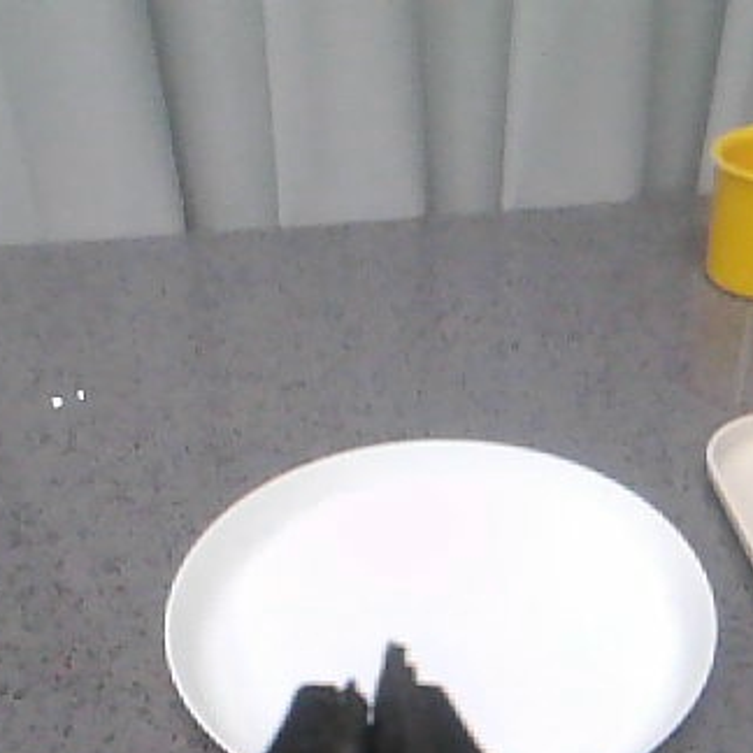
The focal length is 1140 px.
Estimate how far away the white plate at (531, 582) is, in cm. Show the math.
Physical size ≈ 18.6 cm
Edges: (179, 573), (712, 659)
Apparent size = √((712 - 179)² + (659 - 573)²) = 540 px
Depth = focal length × physical size / apparent size = 1140 × 18.6 / 540 = 39.3 cm
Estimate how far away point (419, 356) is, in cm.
56.1
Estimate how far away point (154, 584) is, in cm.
43.8
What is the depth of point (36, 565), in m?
0.449
